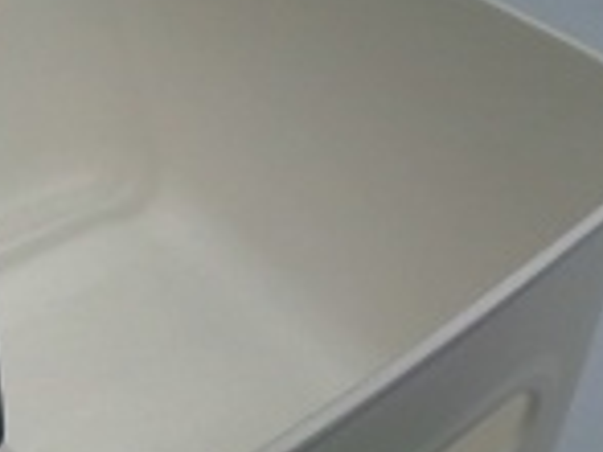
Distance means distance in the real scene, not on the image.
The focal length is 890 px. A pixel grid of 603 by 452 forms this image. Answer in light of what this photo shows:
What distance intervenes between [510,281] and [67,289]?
0.241 m

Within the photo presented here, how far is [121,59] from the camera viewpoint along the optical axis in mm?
352

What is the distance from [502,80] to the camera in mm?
203

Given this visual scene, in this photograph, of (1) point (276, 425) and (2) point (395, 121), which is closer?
(2) point (395, 121)

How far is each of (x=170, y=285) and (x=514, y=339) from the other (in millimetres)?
216

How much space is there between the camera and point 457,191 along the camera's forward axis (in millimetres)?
231

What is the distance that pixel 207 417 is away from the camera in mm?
296

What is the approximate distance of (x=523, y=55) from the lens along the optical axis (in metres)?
0.195

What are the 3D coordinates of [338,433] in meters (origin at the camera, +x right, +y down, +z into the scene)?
(0.005, 0.027, 0.117)

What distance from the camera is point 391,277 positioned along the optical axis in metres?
0.272

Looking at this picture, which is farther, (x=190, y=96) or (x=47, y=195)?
(x=47, y=195)

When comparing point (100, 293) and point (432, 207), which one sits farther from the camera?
point (100, 293)

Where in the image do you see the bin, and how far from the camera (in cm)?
(162, 133), 36.2 cm

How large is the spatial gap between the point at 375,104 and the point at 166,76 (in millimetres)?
119

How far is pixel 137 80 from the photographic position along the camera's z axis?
35.5 cm

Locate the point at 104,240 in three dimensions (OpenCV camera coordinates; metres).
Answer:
(-0.078, 0.006, 0.360)

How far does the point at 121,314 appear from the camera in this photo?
0.331 metres

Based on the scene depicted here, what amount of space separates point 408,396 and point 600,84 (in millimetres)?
88
